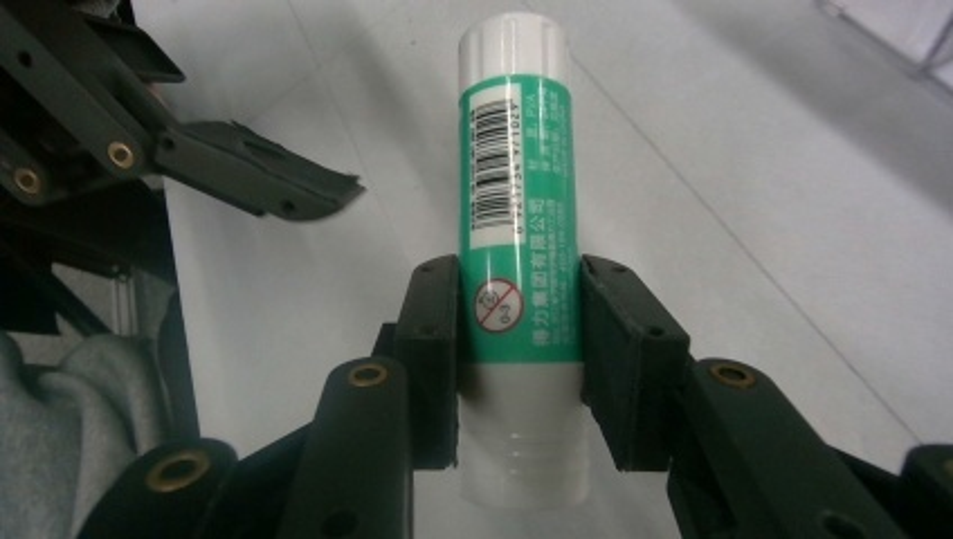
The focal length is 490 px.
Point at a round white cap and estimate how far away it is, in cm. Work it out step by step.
Pixel: (511, 46)
Endpoints: (460, 54), (567, 47)
Size in the image = sqrt((567 - 460)^2 + (54 - 47)^2) = 107 px
True size: about 2.0 cm
Depth = focal length * true size / size in the image = 490 * 2.0 / 107 = 9.2 cm
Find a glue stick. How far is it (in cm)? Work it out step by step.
Pixel: (524, 452)
Endpoints: (462, 261), (577, 261)
Size in the image = 577 - 462 = 115 px
True size: about 2.0 cm
Depth = focal length * true size / size in the image = 490 * 2.0 / 115 = 8.5 cm
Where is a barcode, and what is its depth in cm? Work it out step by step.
Pixel: (495, 138)
Endpoints: (496, 93), (496, 243)
Size in the image = 243 - 93 = 150 px
True size: about 2.6 cm
Depth = focal length * true size / size in the image = 490 * 2.6 / 150 = 8.5 cm
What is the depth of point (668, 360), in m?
0.07
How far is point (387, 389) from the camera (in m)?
0.07
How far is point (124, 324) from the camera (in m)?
1.20
